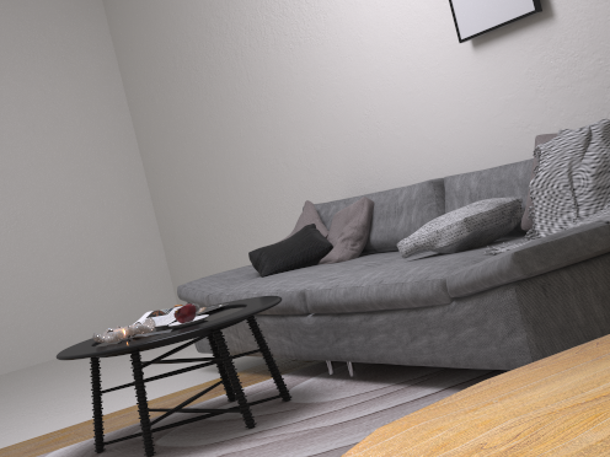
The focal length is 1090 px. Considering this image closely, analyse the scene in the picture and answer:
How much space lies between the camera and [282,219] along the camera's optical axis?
738 centimetres

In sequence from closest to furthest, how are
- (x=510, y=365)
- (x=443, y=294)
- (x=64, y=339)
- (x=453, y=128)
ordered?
(x=510, y=365), (x=443, y=294), (x=453, y=128), (x=64, y=339)

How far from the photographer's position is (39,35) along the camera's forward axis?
9161mm

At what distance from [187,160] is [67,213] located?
1287 millimetres

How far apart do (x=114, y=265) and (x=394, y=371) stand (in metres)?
5.10

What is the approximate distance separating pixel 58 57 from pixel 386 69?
167 inches

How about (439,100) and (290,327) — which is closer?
(290,327)

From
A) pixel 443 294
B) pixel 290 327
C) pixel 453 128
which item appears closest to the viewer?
pixel 443 294

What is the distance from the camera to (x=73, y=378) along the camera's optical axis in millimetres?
7323

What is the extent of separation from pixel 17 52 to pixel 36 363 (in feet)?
8.54

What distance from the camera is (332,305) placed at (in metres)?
4.52

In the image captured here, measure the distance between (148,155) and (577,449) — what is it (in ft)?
29.9

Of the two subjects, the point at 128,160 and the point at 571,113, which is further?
the point at 128,160

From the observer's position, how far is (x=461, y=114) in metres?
5.40

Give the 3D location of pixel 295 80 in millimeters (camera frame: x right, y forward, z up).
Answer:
(-59, 6769, 925)

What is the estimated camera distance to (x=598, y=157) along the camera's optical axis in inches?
155

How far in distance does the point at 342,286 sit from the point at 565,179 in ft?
3.28

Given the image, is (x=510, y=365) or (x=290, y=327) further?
(x=290, y=327)

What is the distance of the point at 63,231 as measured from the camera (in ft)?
29.9

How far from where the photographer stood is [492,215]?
4370 mm

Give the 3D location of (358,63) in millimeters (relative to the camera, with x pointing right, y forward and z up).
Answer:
(299, 6102, 930)

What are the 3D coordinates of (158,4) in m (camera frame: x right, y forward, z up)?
(-1.14, 8.39, 1.74)

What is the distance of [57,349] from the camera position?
9019 millimetres
